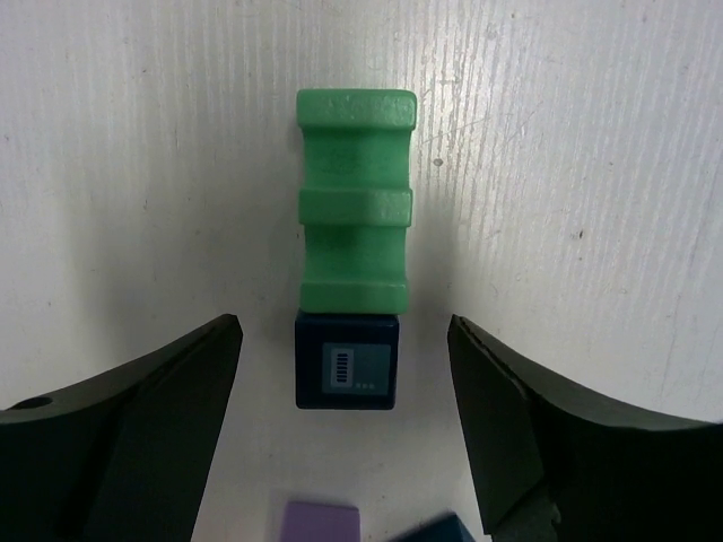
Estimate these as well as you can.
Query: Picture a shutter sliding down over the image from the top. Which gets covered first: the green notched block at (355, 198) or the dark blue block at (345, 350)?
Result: The green notched block.
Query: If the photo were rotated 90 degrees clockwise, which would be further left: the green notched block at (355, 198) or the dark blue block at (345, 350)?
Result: The dark blue block.
